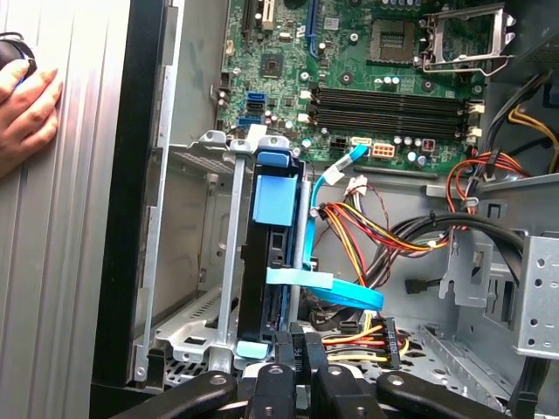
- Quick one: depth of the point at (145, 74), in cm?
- Roughly 17.8 centimeters.
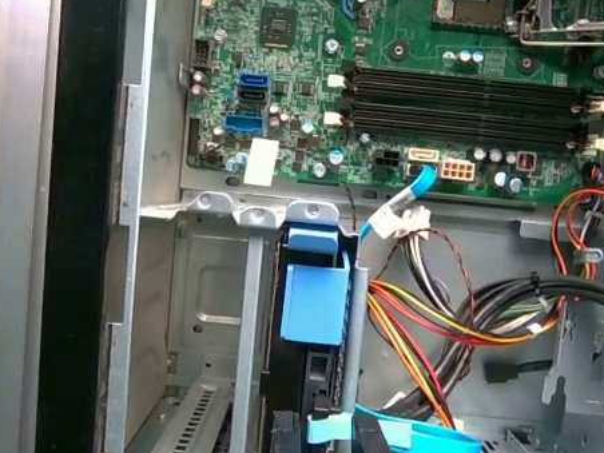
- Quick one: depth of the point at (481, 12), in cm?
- Roughly 30.6 centimeters.
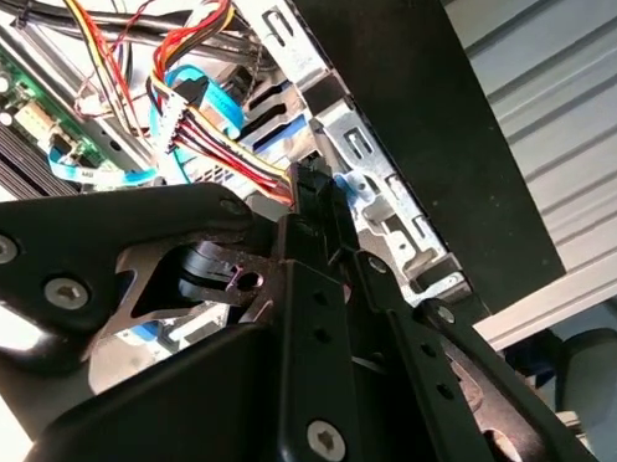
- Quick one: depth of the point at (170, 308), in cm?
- Roughly 11.7 centimeters.
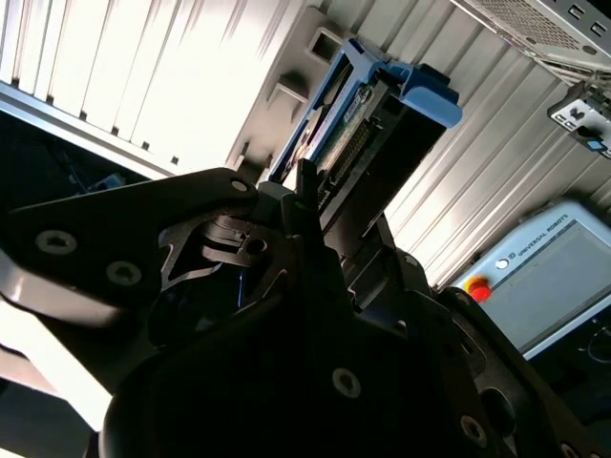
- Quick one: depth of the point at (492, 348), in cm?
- Roughly 10.7 centimeters.
